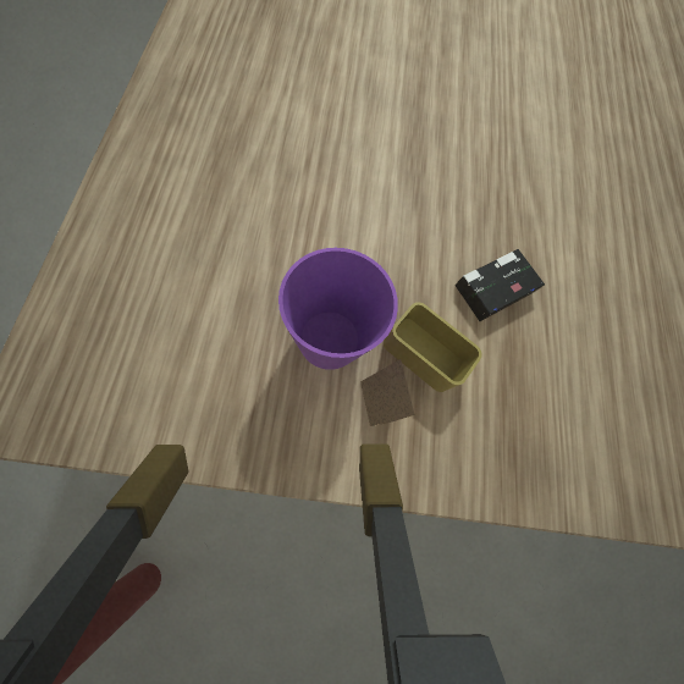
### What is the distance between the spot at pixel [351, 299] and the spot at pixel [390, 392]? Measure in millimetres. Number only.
94

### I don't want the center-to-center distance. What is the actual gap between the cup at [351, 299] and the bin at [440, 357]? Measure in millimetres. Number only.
18

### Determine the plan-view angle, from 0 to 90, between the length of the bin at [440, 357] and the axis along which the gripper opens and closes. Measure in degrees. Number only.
40

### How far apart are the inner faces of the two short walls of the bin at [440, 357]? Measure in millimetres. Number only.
75

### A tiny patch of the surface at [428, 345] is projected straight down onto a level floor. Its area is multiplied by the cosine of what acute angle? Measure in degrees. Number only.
0

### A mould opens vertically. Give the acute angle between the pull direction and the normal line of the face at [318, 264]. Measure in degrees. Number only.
82

